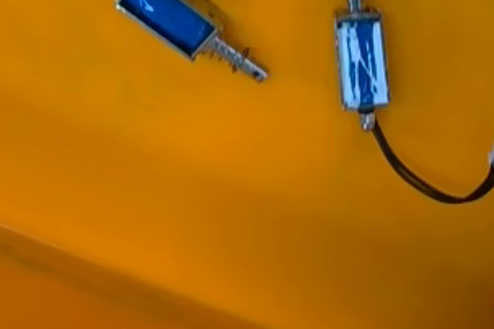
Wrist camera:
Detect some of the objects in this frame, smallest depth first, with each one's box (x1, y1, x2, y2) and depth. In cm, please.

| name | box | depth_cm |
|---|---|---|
| silver metal cylinder | [207, 36, 267, 83] | 20.6 |
| silver metal cylinder | [359, 111, 377, 132] | 21.0 |

